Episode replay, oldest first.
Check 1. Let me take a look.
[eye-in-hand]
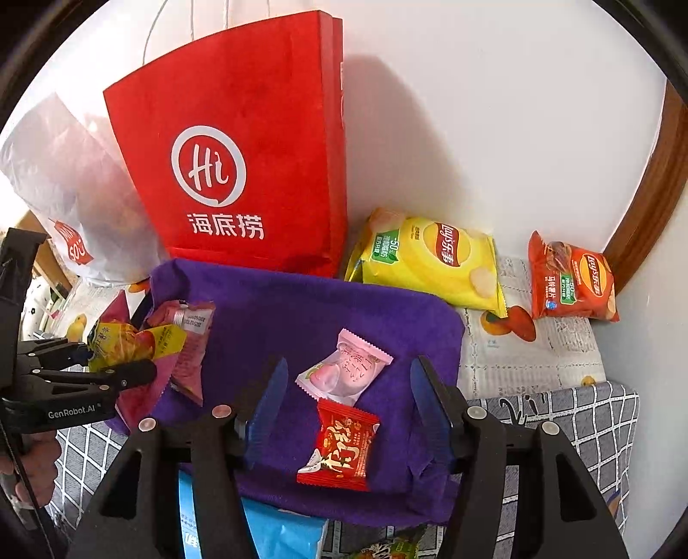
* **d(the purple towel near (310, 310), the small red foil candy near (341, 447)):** 142 mm
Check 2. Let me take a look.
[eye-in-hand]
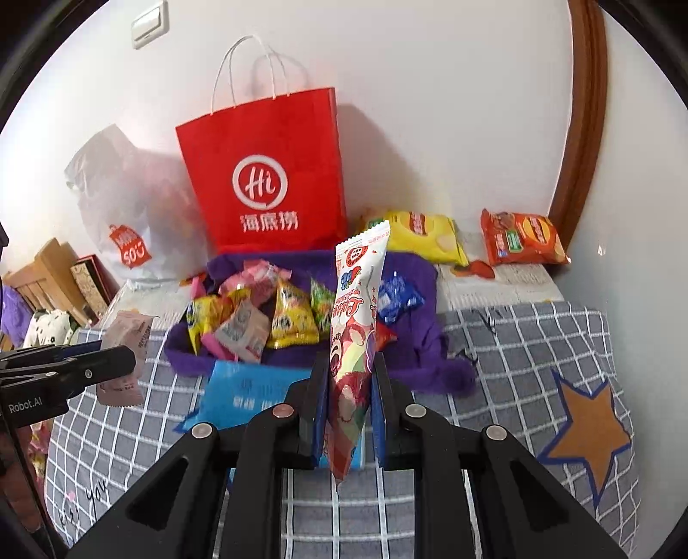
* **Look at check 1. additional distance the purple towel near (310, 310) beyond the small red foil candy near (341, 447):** 99 mm
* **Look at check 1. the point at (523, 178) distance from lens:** 258 mm
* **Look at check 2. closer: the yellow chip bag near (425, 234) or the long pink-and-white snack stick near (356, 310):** The long pink-and-white snack stick
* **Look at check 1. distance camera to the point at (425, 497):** 139 mm
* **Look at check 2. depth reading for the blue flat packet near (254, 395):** 213 mm
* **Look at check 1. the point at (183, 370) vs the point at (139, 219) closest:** The point at (183, 370)
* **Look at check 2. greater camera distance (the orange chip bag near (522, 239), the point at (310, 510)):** The orange chip bag near (522, 239)
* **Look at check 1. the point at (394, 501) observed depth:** 153 mm
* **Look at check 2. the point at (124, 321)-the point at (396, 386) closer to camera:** The point at (396, 386)
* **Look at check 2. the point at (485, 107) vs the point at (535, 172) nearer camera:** The point at (485, 107)
